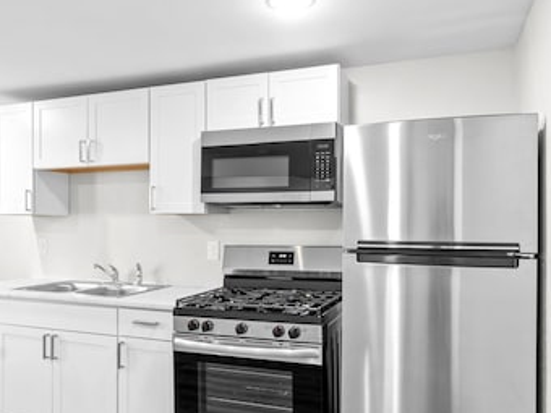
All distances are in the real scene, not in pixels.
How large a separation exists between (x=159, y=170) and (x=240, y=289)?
928mm

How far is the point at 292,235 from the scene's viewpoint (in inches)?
129

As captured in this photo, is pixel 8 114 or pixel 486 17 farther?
pixel 8 114

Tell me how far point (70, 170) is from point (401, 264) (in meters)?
2.71

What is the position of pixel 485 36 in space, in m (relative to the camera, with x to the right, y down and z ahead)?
(1.11, -0.90, 2.77)

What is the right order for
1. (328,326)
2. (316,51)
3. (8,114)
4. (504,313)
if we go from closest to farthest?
1. (504,313)
2. (328,326)
3. (316,51)
4. (8,114)

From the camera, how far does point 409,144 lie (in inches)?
85.6

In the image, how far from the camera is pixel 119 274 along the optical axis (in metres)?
3.74

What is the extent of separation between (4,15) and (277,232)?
6.33 ft

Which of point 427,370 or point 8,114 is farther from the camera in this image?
point 8,114

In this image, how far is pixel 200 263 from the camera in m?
3.53

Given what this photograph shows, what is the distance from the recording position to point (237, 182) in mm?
2987

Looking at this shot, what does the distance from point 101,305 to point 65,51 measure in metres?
1.49

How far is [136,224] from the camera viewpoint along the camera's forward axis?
3737mm

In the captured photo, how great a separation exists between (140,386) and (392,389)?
1476mm

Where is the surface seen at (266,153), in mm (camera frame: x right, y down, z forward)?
(-54, -304, 2922)

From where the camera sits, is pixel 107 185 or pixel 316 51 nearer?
pixel 316 51

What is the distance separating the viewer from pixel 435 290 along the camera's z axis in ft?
6.86

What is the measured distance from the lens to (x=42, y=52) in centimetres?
294

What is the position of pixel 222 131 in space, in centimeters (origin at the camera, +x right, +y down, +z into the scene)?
(-32, -44, 303)

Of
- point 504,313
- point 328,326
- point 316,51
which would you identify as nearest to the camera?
point 504,313

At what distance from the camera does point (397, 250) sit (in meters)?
2.18

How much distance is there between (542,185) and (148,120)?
7.63 ft
